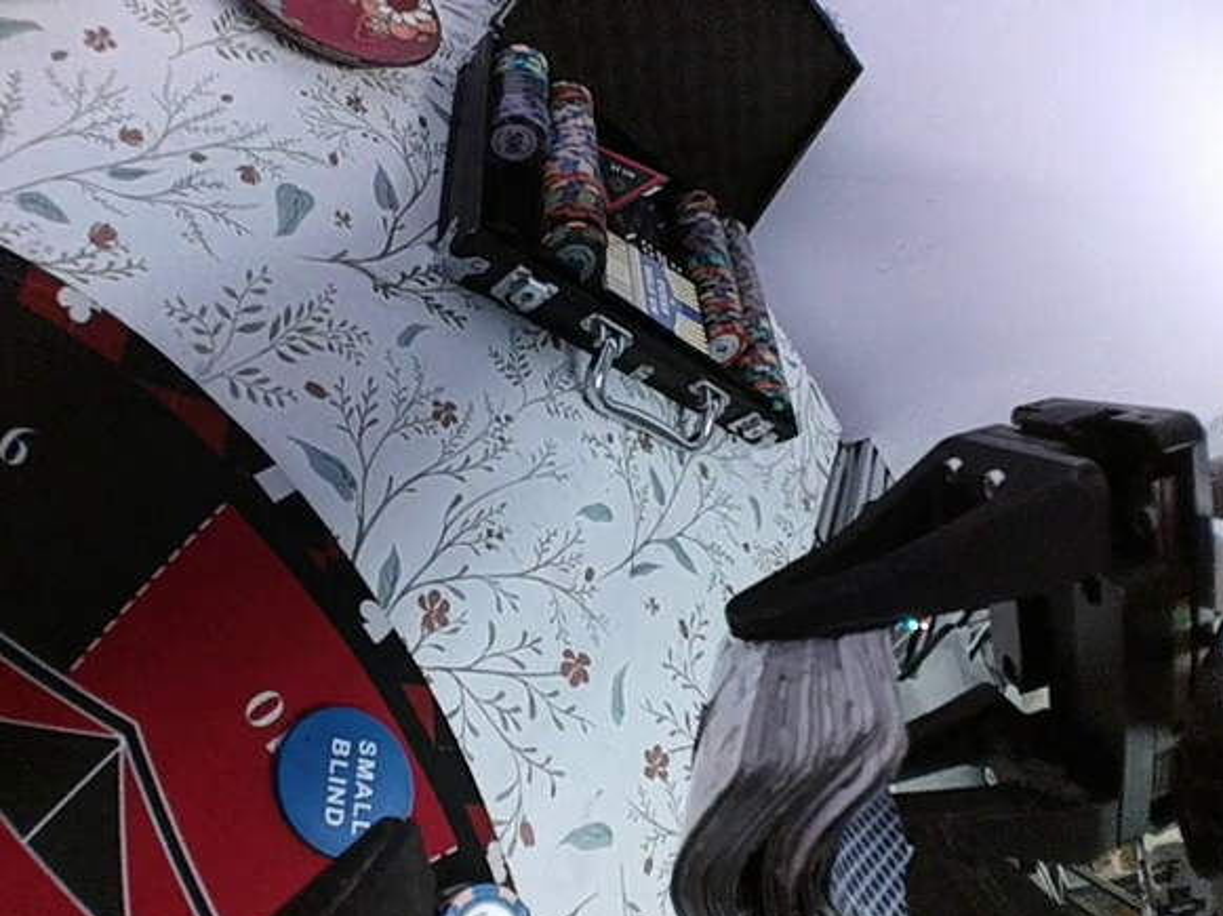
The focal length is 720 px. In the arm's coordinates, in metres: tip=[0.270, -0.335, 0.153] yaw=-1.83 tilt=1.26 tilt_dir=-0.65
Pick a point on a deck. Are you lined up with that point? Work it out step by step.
Deck: pixel (813, 824)
Going straight down, the gripper lands at: (670, 859)
Error right in the picture ≈ 0.009 m
Error up in the picture ≈ 0.004 m
Picture right, in the arm's axes = (cos(yaw), sin(yaw)) = (cos(-1.83), sin(-1.83)) = (-0.256, -0.967)
Picture up, in the arm's axes = (-sin(yaw), cos(yaw)) = (0.967, -0.256)
Move = error right × picture right + error up × picture up = 0.009 × (-0.256, -0.967) + 0.004 × (0.967, -0.256) = (0.002, -0.010) m
Target = tip + move = (0.270, -0.335) + (0.002, -0.010) = (0.272, -0.345) m
Distance to move = √(0.002² + (-0.010)²) = 0.010 m
Lined up (within 0.02 m)? 0.010 < 0.02, so yes
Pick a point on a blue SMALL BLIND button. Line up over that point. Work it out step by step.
Blue SMALL BLIND button: pixel (337, 780)
Going straight down, the gripper lands at: (670, 859)
Error right in the picture ≈ 0.012 m, ignoring height (the point only appears left of the landing spot because of the viewpoint)
Error up in the picture ≈ 0.029 m
Picture right, in the arm's axes = (cos(yaw), sin(yaw)) = (cos(-1.83), sin(-1.83)) = (-0.256, -0.967)
Picture up, in the arm's axes = (-sin(yaw), cos(yaw)) = (0.967, -0.256)
Move = error right × picture right + error up × picture up = 0.012 × (-0.256, -0.967) + 0.029 × (0.967, -0.256) = (0.025, -0.019) m
Target = tip + move = (0.270, -0.335) + (0.025, -0.019) = (0.295, -0.354) m
Distance to move = √(0.025² + (-0.019)²) = 0.031 m
Lined up before moving (within 0.02 m)? 0.031 ≥ 0.02, so no
